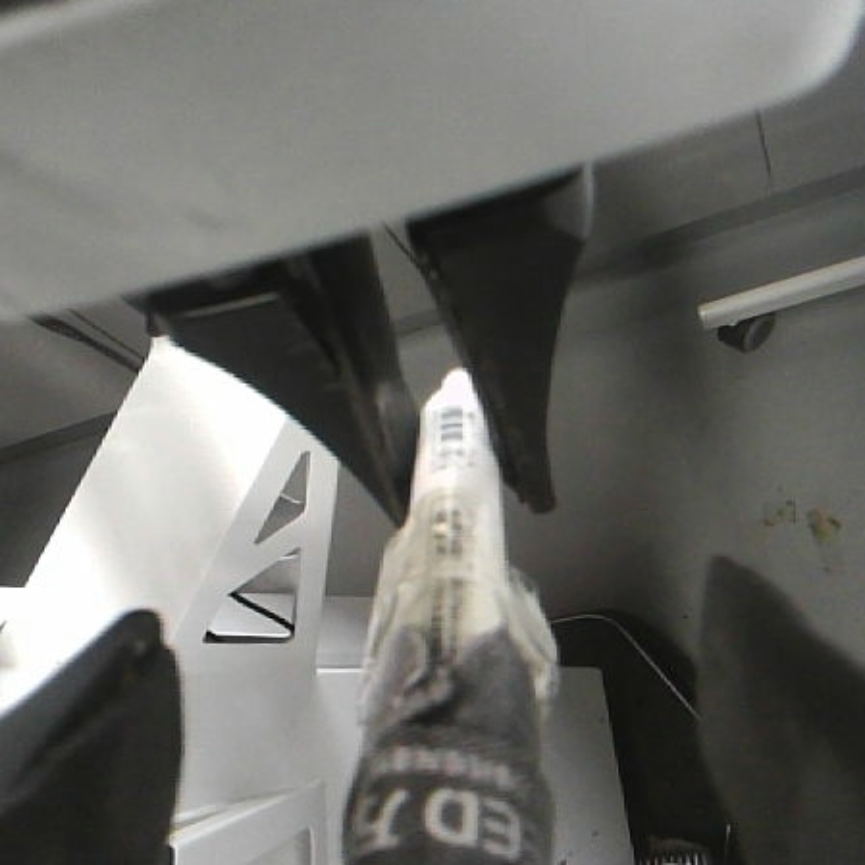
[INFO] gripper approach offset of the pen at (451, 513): 34mm
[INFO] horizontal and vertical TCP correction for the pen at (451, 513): right 1mm / up 5mm
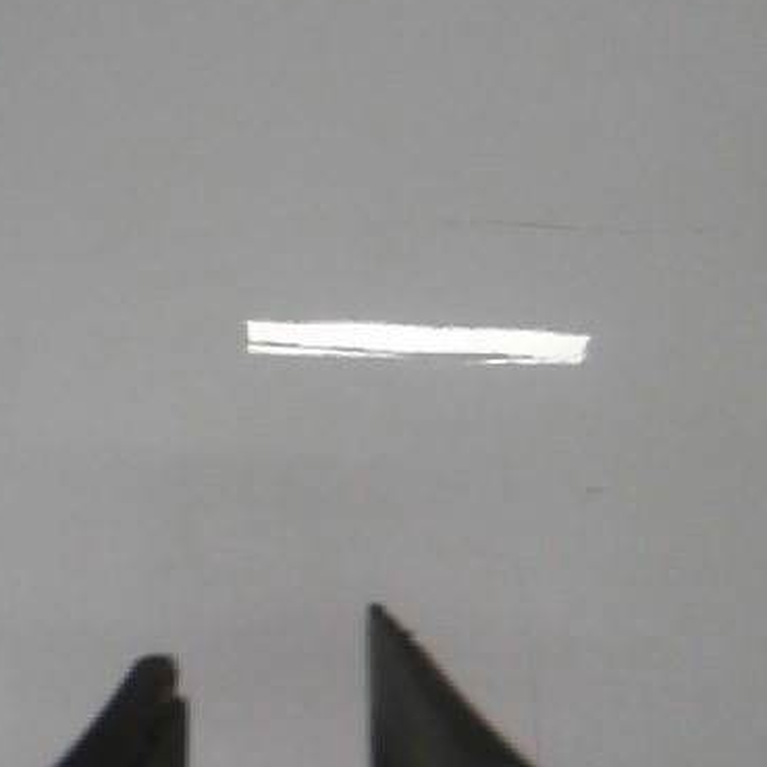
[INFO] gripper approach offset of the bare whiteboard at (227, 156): 309mm
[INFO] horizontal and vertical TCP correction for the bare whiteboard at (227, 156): left 19mm / up 37mm
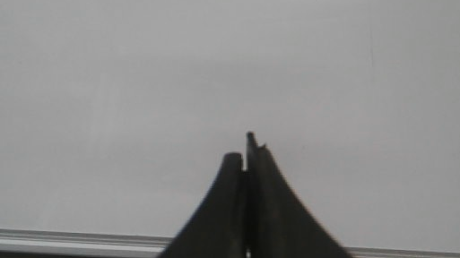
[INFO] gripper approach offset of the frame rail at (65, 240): 190mm
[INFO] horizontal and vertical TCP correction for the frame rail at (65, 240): left 147mm / down 190mm
